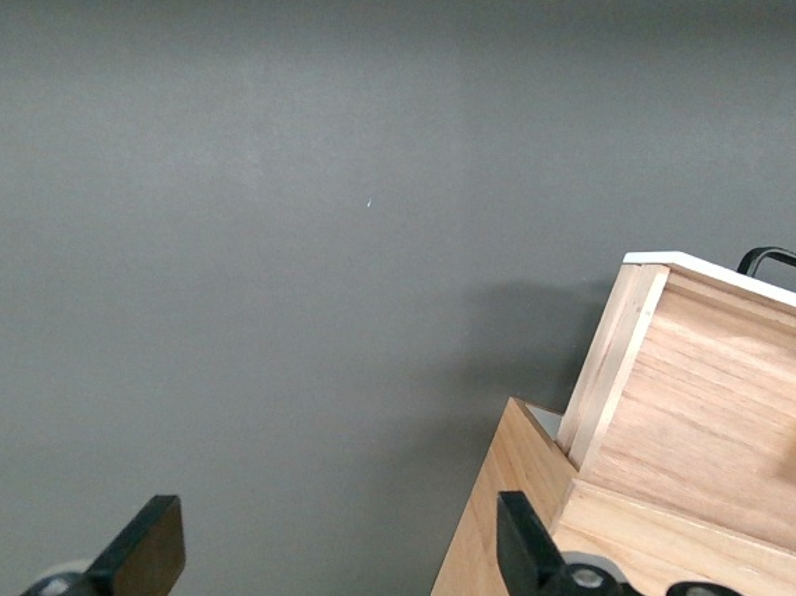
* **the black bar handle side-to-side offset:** 11.8 in right
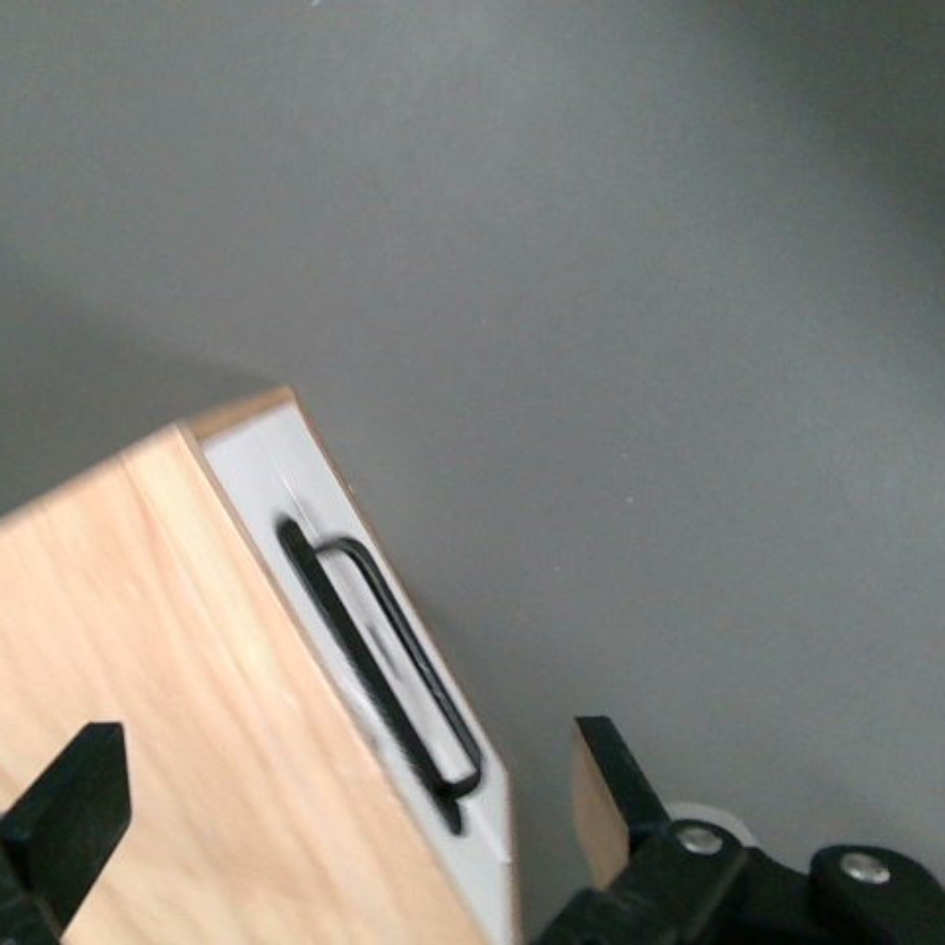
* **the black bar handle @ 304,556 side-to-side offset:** 1.6 in left
